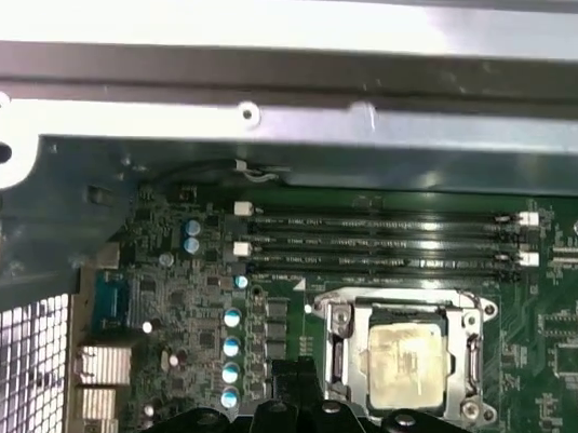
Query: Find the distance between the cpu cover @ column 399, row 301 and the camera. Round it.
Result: 23 cm.
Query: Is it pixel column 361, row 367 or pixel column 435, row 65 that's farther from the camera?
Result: Pixel column 361, row 367.
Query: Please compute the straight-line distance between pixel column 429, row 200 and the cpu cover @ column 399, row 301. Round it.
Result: 6 cm.
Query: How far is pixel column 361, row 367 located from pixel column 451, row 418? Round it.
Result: 5 cm.
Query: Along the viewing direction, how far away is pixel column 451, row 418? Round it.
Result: 23 cm.
